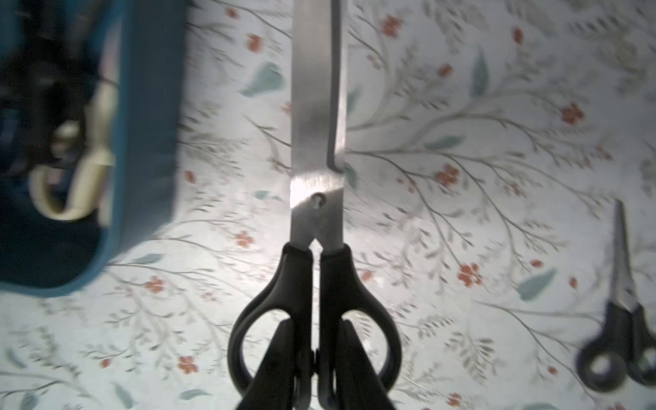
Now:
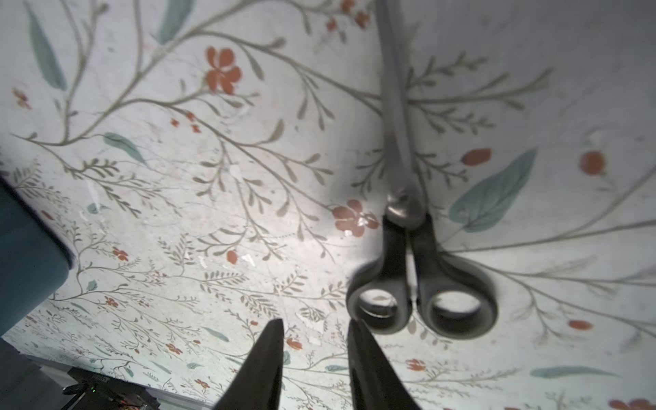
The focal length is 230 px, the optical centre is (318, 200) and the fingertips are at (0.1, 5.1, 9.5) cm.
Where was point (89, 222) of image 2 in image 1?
[241, 202]
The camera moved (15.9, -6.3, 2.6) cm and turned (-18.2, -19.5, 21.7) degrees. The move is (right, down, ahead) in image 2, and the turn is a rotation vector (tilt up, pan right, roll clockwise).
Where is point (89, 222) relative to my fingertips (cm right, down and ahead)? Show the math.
Same point in image 1: (241, 202)
Lens distortion: small
Corrected for the turn = (241, 202) rotated by (18.2, 19.5, -21.7) degrees = (312, 143)
Shift in x = 312 − 89 = 223 px
Pixels from centre = 312 − 318 = -6 px
Depth = (focal length × move right − pixels from centre × move ahead) / shift = (230 × 15.9 − (-6) × 2.6) / 223 = (3657 − (-15.6)) / 223 = 3672.6 / 223 = 16.5 cm
Right of the camera = (x − centre x) × depth / focal length = (89 − 318) × 16.5 / 230 = -16.4 cm
Down from the camera = (y − centre y) × depth / focal length = (222 − 200) × 16.5 / 230 = 1.6 cm
From the fingertips = (right, down, depth) − fingertips = (-16.4, 1.6, 16.5) − (0.1, 5.1, 9.5) = (-16.5, -3.5, 7.0) cm
Would the fingertips close on that exact spot? no
